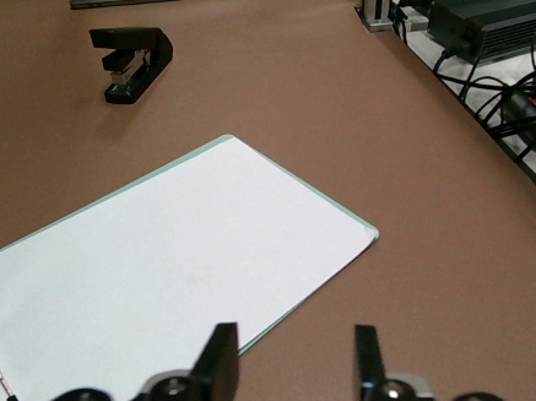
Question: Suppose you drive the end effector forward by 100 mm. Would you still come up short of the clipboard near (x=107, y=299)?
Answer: yep

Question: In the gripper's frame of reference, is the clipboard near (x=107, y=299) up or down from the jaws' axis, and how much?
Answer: down: 55 mm

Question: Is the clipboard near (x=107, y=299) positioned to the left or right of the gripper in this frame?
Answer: left

